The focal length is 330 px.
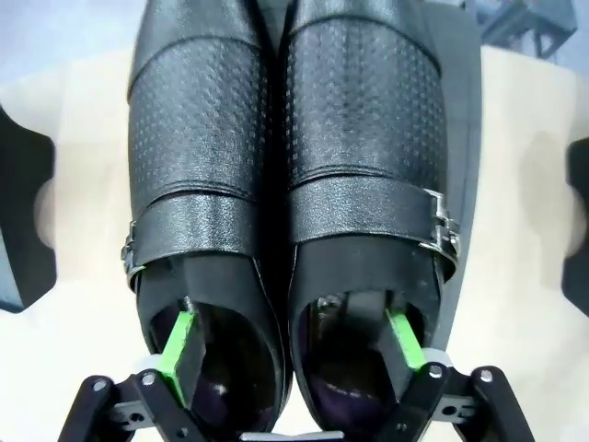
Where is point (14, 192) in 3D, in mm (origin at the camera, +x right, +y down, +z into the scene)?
(-268, -32, 238)

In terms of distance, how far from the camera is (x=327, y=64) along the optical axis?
0.419 feet

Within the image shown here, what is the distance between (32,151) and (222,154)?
283 millimetres

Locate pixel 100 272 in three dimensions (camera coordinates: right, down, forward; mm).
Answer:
(-198, 47, 301)

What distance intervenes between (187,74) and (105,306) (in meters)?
0.28

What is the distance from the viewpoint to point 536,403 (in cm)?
28.8

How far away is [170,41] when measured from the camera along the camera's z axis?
12.7 cm

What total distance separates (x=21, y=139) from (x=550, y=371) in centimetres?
62.8

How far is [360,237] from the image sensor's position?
0.341 feet

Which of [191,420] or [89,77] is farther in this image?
[89,77]

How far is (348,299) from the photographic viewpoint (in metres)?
0.12

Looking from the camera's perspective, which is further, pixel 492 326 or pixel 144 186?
pixel 492 326

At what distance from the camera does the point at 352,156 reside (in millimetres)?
112

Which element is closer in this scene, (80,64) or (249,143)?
(249,143)

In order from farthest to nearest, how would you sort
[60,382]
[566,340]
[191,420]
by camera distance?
[60,382], [566,340], [191,420]

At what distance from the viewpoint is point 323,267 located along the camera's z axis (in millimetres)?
107

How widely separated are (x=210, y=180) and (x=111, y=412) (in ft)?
0.28

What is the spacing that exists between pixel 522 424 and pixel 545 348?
31.9 centimetres

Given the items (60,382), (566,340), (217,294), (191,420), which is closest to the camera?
(191,420)

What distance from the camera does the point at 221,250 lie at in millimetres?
110

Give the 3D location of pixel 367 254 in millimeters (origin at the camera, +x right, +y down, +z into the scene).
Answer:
(23, 9, 103)

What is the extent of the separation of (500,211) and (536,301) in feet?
0.36

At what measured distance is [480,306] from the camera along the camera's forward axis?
0.28 metres
